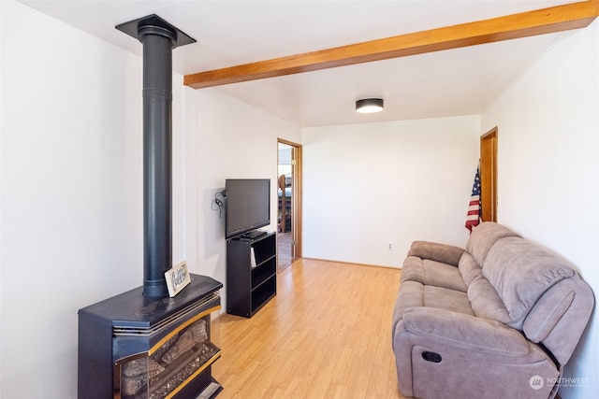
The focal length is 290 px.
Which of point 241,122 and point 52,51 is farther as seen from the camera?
point 241,122

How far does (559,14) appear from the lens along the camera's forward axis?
1.47 metres

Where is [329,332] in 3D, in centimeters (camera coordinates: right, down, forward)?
(28, 121, 265)

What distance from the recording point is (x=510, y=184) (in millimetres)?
2801

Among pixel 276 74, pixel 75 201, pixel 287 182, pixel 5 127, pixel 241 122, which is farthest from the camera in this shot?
pixel 287 182

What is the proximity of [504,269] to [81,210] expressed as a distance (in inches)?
107

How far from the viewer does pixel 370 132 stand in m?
4.51

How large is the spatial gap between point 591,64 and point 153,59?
240cm

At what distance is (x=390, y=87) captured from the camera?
2799 millimetres

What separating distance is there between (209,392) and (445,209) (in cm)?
370

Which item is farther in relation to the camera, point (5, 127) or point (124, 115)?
point (124, 115)

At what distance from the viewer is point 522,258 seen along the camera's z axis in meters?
1.84

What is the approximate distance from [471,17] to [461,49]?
0.48m

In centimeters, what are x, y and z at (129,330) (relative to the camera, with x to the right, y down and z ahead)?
(-82, 63, 140)

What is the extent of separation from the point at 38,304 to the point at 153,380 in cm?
73

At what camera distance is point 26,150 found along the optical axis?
1.48 meters

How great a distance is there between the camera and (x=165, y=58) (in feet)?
5.60

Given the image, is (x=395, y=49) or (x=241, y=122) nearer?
(x=395, y=49)

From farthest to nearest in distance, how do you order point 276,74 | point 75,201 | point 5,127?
point 276,74 > point 75,201 > point 5,127

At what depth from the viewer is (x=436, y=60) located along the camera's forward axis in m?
2.17

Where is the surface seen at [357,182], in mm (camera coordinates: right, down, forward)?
(917, -268, 4629)

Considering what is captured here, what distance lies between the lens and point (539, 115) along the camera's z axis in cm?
217

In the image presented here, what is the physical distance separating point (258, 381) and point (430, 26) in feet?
8.18
